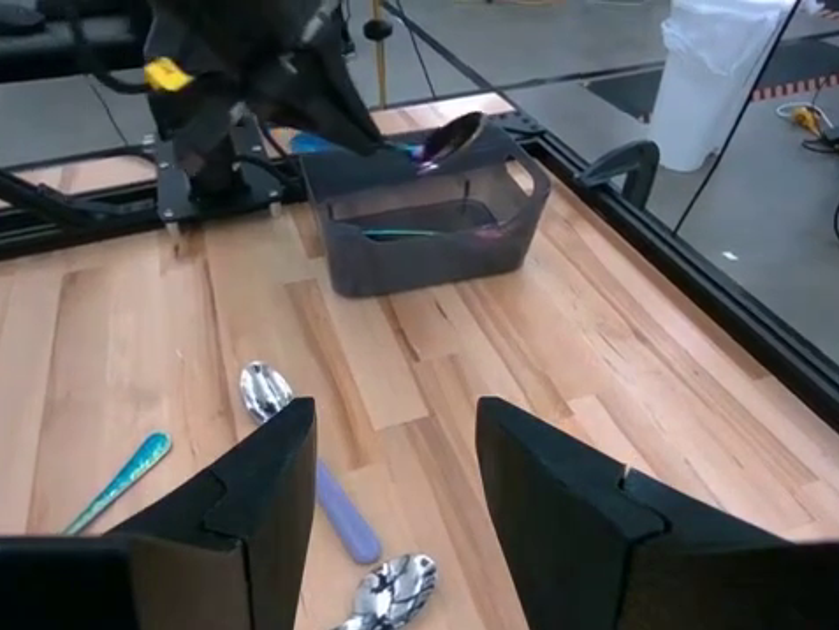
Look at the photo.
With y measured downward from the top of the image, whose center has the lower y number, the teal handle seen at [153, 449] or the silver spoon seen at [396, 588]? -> The teal handle.
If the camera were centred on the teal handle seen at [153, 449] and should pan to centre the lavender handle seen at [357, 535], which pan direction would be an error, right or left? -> Left.
